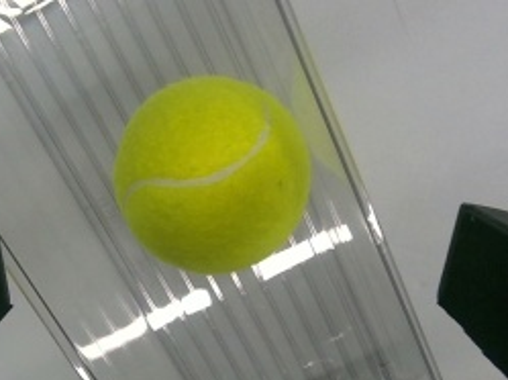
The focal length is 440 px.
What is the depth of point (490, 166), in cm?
19.0
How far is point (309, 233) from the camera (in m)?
0.198
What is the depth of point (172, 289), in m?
0.205
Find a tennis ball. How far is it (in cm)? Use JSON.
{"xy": [211, 166], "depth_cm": 12.3}
